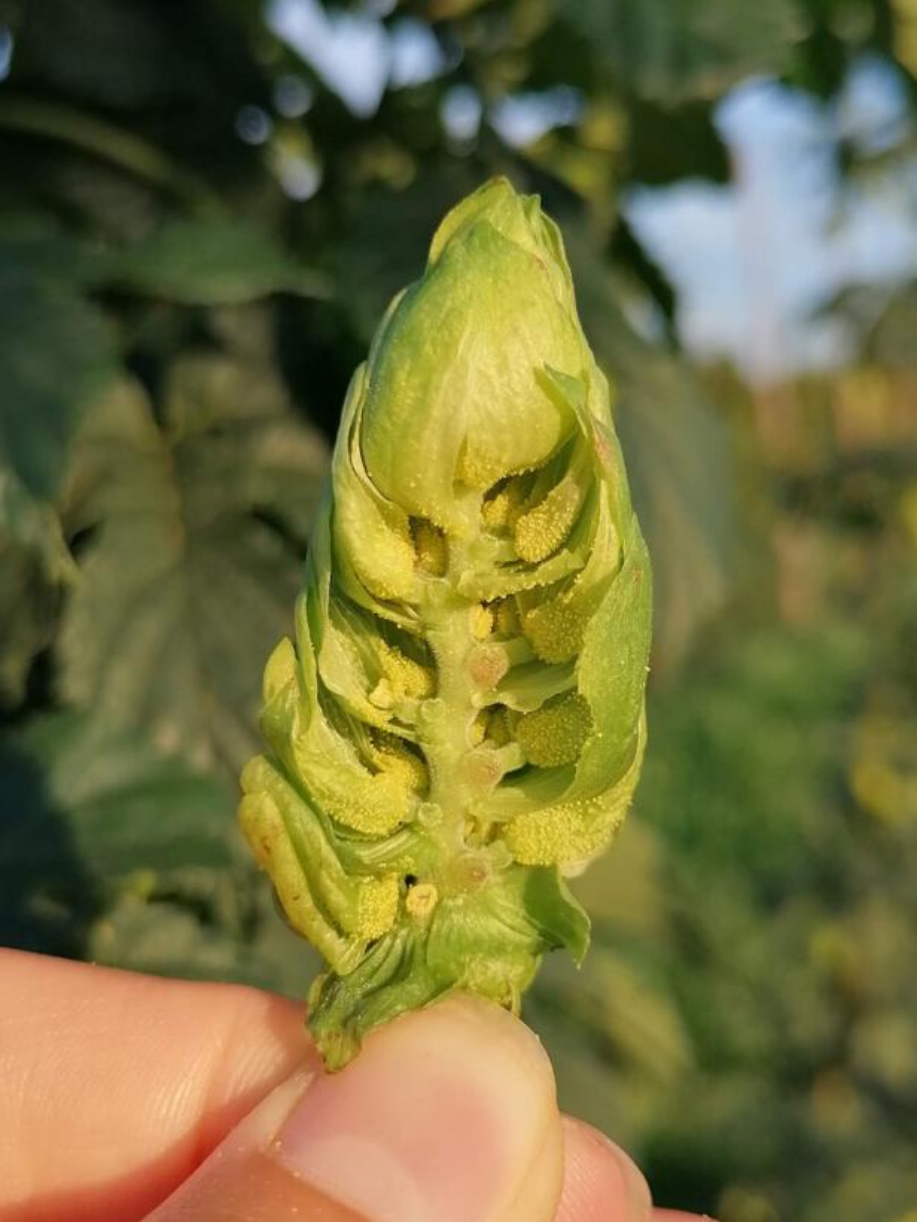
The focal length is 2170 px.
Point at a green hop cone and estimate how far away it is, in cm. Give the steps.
Location: (454, 645)
Edges: (335, 1067), (514, 192)
Size in pixels = √((514 − 335)² + (1067 − 192)²) = 893 px
Physical size ≈ 5.1 cm
Depth = focal length × physical size ÷ size in pixels = 2170 × 5.1 ÷ 893 = 12.4 cm
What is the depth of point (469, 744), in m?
0.13
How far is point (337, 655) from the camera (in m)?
0.12
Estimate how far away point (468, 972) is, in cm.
12.9
